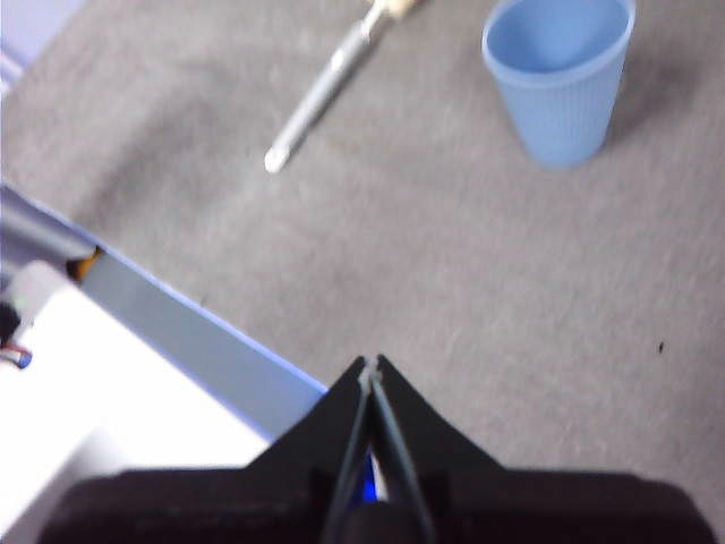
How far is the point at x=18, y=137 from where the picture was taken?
About 0.679 m.
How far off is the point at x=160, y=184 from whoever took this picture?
About 0.534 m.
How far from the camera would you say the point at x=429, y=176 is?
About 0.413 m.
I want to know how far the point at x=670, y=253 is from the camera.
About 0.323 m.
